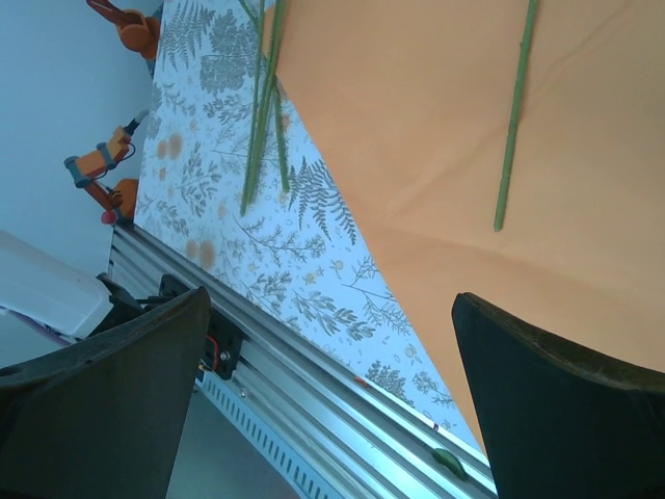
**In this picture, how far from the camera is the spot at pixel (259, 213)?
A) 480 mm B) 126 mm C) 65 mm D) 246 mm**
A

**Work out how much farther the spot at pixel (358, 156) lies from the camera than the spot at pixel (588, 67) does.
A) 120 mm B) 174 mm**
A

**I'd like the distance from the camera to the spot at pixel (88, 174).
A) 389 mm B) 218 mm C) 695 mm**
C

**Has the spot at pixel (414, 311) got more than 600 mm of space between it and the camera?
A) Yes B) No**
B

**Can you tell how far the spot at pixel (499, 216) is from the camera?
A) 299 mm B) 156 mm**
A

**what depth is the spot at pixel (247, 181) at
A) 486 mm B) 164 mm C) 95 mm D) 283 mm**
A

